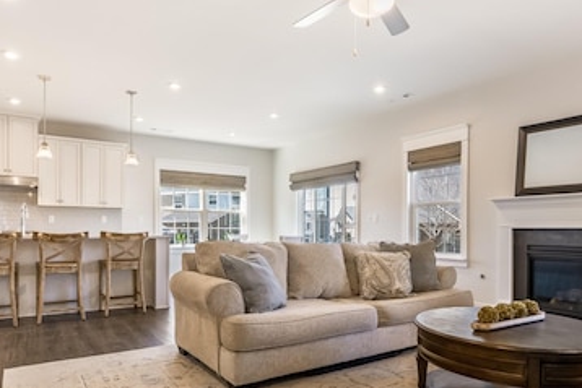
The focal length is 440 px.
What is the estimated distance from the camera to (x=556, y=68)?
4.52 meters

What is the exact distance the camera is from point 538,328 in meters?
2.34

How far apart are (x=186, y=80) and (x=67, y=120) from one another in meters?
2.94

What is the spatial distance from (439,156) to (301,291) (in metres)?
2.98

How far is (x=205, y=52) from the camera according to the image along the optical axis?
430 cm

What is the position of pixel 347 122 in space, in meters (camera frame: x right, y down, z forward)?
(0.90, -1.10, 7.07)

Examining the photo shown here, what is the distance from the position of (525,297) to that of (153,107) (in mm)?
5136

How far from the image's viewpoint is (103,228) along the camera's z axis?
733 cm

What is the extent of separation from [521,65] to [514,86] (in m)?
0.31

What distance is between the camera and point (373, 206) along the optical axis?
6.58m

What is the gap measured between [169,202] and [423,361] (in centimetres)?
639

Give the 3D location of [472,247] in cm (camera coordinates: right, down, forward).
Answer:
(213, 64, 511)

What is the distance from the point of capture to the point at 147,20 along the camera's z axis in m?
3.66

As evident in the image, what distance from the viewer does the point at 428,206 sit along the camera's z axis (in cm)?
580

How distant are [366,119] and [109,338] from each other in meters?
4.65

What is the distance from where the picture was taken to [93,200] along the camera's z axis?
6949 millimetres

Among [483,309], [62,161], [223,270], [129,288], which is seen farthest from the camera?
[62,161]

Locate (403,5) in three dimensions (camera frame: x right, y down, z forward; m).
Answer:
(0.85, -1.39, 3.39)

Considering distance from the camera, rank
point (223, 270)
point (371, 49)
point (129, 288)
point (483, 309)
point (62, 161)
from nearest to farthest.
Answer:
1. point (483, 309)
2. point (223, 270)
3. point (371, 49)
4. point (129, 288)
5. point (62, 161)

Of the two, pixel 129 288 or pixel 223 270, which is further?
pixel 129 288

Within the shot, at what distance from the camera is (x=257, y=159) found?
8.98 metres

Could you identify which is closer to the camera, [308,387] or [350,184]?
[308,387]
